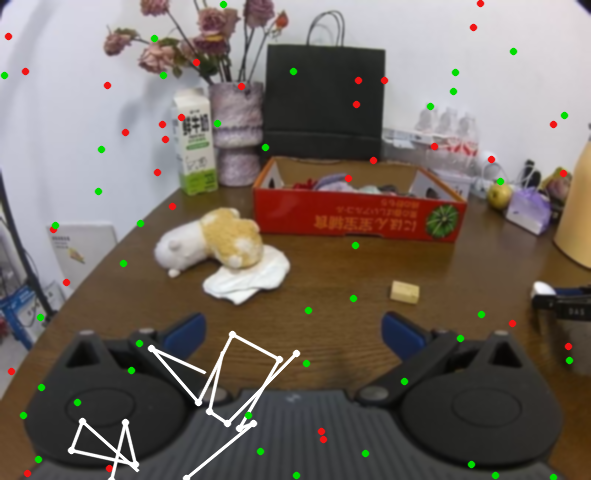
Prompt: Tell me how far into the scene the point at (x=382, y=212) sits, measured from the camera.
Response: 14.8 in

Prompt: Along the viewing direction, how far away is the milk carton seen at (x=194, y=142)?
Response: 20.4 in

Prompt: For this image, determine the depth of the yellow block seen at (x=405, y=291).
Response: 10.8 in

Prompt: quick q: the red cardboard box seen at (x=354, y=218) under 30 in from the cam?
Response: yes

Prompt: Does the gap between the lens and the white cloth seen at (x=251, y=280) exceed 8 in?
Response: yes

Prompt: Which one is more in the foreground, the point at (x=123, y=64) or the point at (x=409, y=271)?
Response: the point at (x=409, y=271)

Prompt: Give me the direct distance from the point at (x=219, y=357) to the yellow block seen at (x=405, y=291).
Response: 7.8 in

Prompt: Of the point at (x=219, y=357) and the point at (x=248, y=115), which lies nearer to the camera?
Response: the point at (x=219, y=357)

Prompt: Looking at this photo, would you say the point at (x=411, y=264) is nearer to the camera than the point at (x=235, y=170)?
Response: yes

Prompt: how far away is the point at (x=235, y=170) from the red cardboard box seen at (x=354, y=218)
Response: 12.9 in

